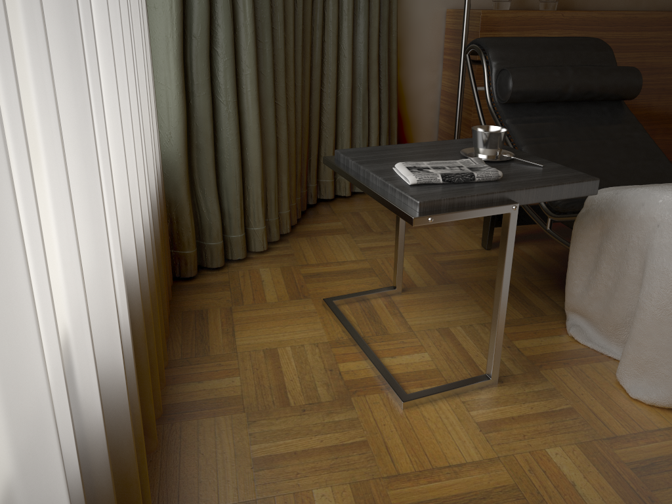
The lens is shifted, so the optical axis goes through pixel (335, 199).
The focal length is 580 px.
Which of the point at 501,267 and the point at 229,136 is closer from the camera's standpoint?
the point at 501,267

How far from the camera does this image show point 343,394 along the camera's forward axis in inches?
56.9

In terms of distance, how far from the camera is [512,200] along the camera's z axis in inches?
53.2

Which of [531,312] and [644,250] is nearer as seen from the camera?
[644,250]

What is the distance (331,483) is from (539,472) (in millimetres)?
435

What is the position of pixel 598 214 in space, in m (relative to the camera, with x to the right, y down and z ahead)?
(0.74, 0.04, 1.63)

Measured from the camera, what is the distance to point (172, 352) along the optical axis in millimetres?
1612

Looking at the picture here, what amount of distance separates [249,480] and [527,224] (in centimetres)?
155

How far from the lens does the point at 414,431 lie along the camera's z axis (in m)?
1.32

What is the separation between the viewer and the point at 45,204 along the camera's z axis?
567 mm

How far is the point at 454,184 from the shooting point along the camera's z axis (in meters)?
1.38

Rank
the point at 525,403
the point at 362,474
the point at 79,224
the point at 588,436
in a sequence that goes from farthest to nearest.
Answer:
the point at 525,403
the point at 588,436
the point at 362,474
the point at 79,224

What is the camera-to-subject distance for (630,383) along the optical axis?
1.46 metres

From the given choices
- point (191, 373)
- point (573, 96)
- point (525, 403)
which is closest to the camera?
point (525, 403)

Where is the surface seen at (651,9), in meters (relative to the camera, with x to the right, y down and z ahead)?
(1.89, -1.14, 3.47)

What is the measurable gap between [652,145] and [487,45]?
72 cm

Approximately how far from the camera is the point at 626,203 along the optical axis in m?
1.53

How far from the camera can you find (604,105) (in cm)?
229

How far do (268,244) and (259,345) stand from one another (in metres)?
0.73

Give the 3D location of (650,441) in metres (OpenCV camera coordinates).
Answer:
(0.71, 0.54, 1.30)

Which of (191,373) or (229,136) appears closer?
(191,373)

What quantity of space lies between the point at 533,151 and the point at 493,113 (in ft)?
0.83

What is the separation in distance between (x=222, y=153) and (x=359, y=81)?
0.98 m
